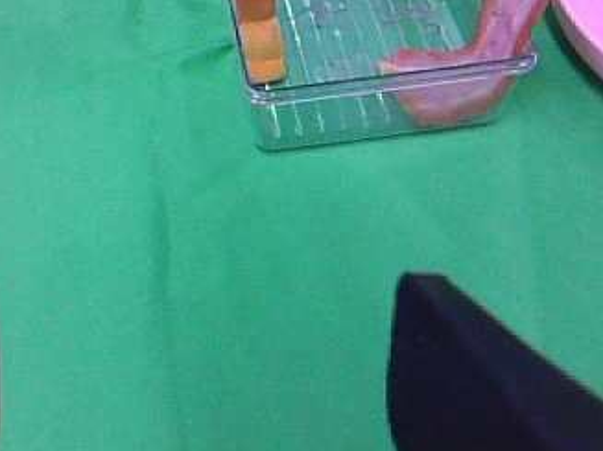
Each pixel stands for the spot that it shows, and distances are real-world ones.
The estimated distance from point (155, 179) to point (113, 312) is 2.8 inches.
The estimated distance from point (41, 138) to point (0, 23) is 3.6 inches.
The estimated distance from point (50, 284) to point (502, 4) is 9.7 inches.
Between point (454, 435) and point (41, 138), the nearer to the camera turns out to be point (454, 435).
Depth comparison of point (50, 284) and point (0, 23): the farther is point (0, 23).
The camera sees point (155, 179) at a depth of 17.1 inches.
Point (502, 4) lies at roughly 17.1 inches from the camera.
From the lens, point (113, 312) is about 15.6 inches away.
